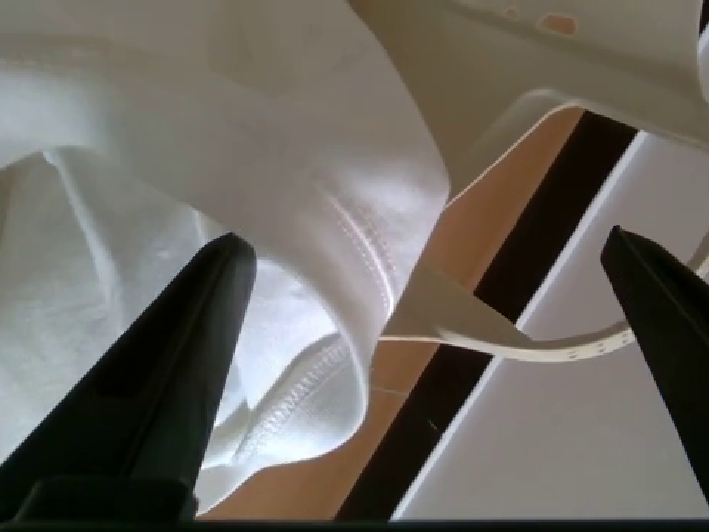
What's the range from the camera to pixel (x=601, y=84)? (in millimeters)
roughly 237 millimeters

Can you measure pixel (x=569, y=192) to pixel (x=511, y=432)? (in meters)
roughly 0.333 meters

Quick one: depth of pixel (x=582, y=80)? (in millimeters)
roughly 241 millimeters

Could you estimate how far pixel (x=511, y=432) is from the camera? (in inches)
roughly 24.1 inches

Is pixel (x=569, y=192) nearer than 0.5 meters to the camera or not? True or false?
false

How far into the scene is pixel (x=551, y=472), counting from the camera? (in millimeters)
roughly 559 millimeters

